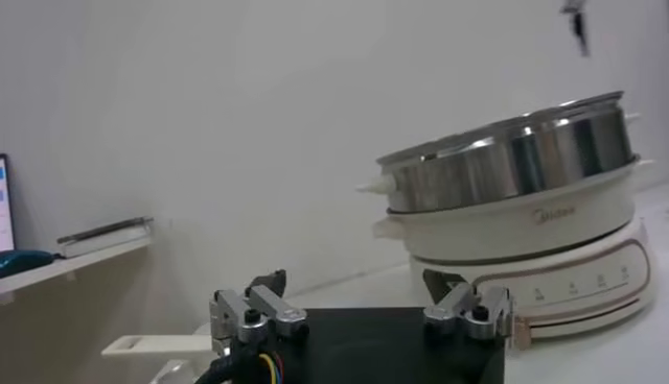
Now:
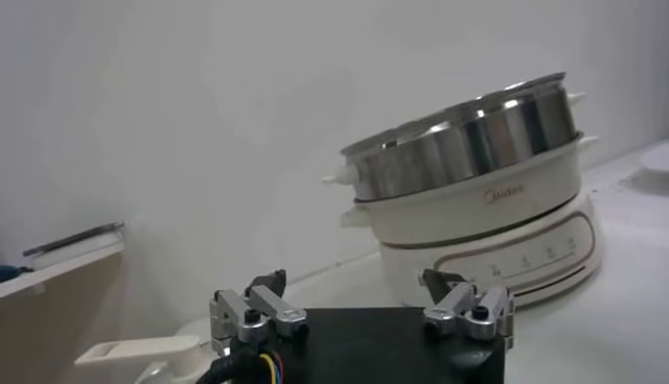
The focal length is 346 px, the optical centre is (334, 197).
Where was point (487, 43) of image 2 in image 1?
[528, 58]
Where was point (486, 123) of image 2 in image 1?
[534, 141]
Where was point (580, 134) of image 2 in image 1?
[637, 157]
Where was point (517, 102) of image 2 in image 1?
[569, 121]
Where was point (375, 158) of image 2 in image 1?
[414, 169]
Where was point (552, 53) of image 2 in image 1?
[597, 72]
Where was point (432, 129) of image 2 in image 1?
[475, 144]
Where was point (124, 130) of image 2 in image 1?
[161, 127]
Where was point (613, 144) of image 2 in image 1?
[658, 170]
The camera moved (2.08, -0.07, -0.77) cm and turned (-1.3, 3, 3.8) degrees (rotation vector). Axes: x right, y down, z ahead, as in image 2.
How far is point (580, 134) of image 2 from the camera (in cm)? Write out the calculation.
Match in image 1: (637, 157)
Lens distortion: small
With the camera's turn undone = (637, 157) rotated by (1.3, -3, -3.8) degrees = (604, 132)
Shift in x = 604 - 580 = 24 px
Pixels from centre = 604 - 334 = 270 px
Depth = (focal length × move right - pixels from centre × move ahead) / shift = (346 × 2.08 - 270 × (-0.77)) / 24 = (719.68 - (-207.9)) / 24 = 927.58 / 24 = 38.6 cm
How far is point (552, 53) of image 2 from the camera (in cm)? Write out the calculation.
Match in image 1: (597, 72)
Lens distortion: small
With the camera's turn undone = (597, 72) rotated by (1.3, -3, -3.8) degrees = (563, 52)
Shift in x = 563 - 552 = 11 px
Pixels from centre = 563 - 334 = 229 px
Depth = (focal length × move right - pixels from centre × move ahead) / shift = (346 × 2.08 - 229 × (-0.77)) / 11 = (719.68 - (-176.33)) / 11 = 896.01 / 11 = 81.5 cm
